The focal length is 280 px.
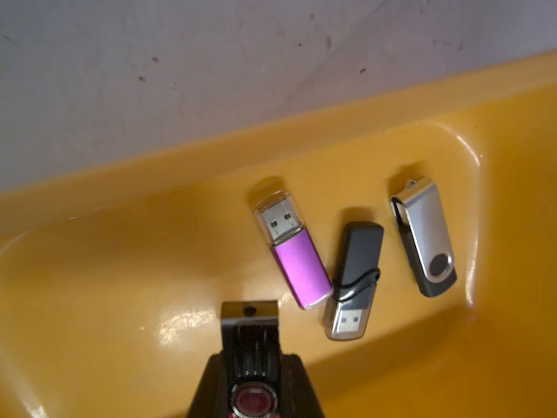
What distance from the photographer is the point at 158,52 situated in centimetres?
9.3

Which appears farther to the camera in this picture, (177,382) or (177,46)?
(177,382)

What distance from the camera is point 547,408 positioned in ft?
0.469

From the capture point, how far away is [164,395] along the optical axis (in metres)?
0.128

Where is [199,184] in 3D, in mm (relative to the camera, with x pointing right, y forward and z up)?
(-30, 105, 9)

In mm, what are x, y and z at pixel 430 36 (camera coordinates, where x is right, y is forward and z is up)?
(60, 118, 64)

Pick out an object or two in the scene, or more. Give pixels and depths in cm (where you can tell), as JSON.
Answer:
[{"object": "silver swivel clip", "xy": [425, 241], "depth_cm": 13.1}, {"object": "shallow yellow-orange plastic storage box", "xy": [168, 158]}, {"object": "clear cap", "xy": [278, 217]}, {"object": "black-and-red swivel USB flash drive", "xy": [249, 324], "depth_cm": 7.7}, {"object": "dark grey drive", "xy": [353, 280], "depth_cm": 12.8}]

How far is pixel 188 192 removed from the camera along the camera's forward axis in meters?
0.105

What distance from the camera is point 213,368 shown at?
0.250 feet

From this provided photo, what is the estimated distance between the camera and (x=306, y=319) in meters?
0.138

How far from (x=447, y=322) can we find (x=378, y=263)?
71 millimetres

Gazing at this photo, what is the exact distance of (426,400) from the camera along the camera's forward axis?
0.526ft

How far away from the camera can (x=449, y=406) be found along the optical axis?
15.7 cm

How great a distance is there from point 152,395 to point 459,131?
17.5 centimetres

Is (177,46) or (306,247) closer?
(177,46)

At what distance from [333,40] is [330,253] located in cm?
8.1

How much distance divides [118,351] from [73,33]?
0.112 m

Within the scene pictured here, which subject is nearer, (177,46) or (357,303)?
(177,46)
